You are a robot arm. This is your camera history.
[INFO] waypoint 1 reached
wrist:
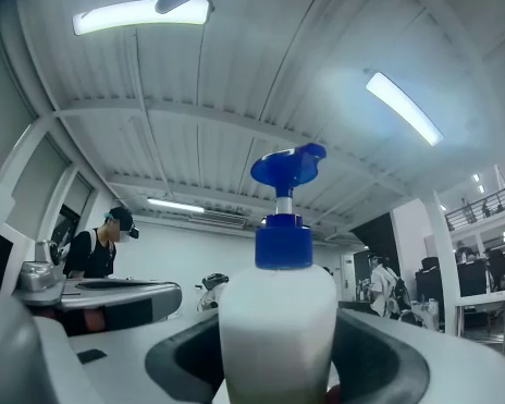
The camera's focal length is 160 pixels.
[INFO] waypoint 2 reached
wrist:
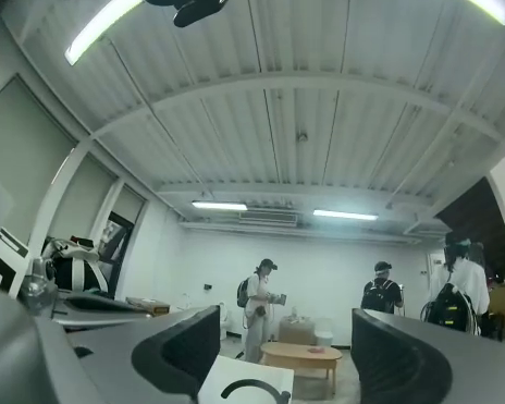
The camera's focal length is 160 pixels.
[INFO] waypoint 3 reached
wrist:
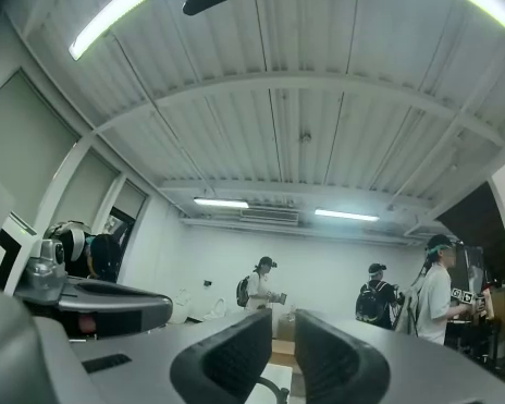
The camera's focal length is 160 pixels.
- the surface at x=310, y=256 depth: 3.39 metres.
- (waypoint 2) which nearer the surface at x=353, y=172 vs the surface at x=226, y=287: The surface at x=353, y=172.
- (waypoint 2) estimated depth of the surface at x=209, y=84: 1.45 metres.
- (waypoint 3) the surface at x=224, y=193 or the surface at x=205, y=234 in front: The surface at x=224, y=193.
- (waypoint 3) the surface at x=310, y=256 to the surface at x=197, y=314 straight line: 3.10 metres.
